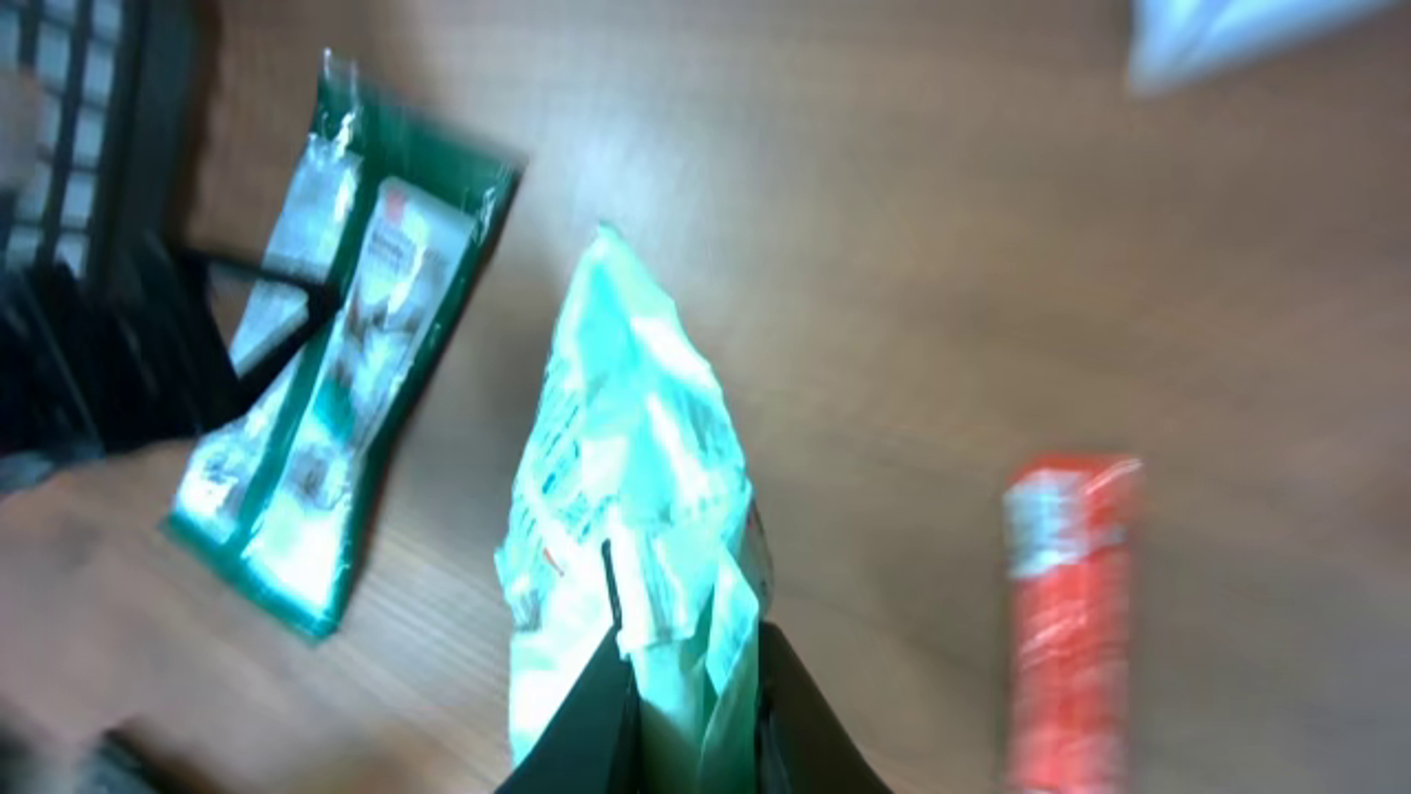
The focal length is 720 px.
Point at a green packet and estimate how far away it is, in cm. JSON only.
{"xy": [389, 223], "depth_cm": 37.4}
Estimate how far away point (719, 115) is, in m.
0.321
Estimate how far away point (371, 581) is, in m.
0.396
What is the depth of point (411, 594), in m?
0.385
